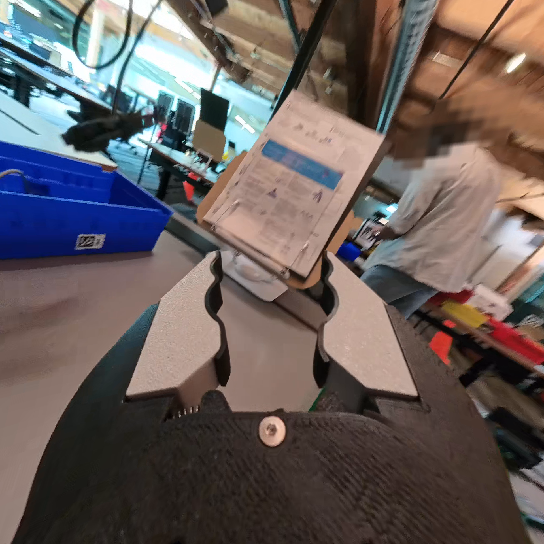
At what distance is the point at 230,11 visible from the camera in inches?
192.40

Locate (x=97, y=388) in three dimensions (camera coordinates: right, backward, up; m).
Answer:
(-0.047, -0.061, -0.031)

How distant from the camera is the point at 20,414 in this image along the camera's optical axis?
19.4 cm

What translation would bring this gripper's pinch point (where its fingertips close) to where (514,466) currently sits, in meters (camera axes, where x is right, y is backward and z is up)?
(0.501, -0.319, -0.416)

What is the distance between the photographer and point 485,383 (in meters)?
3.217

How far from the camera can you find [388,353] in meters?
0.071

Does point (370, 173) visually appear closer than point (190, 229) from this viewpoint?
Yes

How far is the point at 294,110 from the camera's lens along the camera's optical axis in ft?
2.010

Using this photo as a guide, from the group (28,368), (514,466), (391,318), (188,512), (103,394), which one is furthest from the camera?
(514,466)

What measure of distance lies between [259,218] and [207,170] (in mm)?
2058

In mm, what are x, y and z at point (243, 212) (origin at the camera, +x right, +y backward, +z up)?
(-69, -548, 142)

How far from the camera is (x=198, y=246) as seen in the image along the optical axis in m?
0.664

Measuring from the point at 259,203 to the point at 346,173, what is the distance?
0.747 feet

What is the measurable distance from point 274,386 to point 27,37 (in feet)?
21.504

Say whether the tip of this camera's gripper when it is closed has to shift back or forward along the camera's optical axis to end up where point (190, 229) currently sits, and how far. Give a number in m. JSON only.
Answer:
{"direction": "forward", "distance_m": 0.602}

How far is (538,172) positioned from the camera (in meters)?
4.049

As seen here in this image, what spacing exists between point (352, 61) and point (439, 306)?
3.228 meters

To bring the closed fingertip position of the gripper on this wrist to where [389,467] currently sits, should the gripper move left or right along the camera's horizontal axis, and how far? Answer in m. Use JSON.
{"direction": "right", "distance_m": 0.023}

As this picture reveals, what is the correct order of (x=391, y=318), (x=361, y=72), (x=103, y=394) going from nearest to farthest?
(x=103, y=394)
(x=391, y=318)
(x=361, y=72)

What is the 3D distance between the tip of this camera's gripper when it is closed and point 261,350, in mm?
302

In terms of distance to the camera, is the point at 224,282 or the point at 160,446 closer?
the point at 160,446

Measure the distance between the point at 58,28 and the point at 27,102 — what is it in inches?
115.28

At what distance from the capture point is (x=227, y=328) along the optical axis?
41.8 cm

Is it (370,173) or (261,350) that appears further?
(370,173)

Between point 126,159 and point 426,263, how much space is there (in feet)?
16.368

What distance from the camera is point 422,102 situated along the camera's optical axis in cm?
431.4

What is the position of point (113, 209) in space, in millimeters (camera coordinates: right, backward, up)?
(-265, -382, 105)
